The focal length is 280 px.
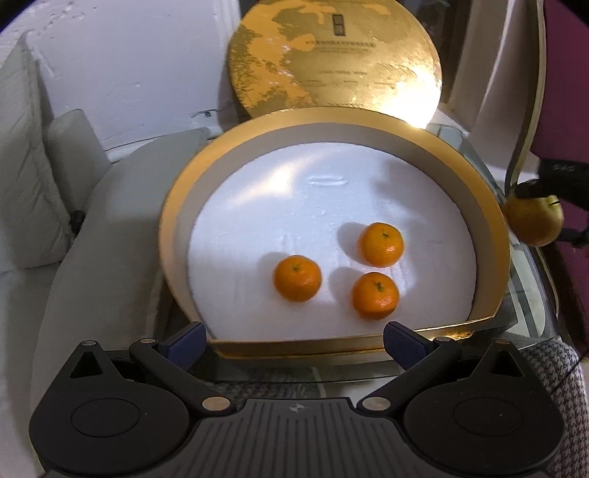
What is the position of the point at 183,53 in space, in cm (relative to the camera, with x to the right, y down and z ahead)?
(-21.1, -37.8, 36.5)

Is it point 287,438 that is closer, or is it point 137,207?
point 287,438

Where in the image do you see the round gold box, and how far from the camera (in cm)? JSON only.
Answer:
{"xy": [172, 235], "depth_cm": 27.0}

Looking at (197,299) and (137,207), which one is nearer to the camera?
(197,299)

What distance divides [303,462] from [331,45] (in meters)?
0.511

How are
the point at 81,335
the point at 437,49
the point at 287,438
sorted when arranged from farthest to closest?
the point at 437,49
the point at 81,335
the point at 287,438

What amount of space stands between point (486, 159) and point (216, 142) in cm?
60.3

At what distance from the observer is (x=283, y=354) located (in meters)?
0.202

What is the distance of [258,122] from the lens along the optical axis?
1.132ft

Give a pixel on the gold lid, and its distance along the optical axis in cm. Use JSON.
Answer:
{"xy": [335, 55], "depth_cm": 36.4}

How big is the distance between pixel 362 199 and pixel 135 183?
0.353 metres

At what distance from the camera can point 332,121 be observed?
36.9cm

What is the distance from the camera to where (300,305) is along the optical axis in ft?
0.869

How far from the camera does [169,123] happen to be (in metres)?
0.479

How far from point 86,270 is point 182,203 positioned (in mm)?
193

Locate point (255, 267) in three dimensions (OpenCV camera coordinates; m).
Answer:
(-0.046, 0.010, 0.294)

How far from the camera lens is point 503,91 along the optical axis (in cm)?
36.6

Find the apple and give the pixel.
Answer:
(533, 222)

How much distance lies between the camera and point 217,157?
0.333 meters

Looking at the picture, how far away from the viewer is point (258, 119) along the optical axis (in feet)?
1.124
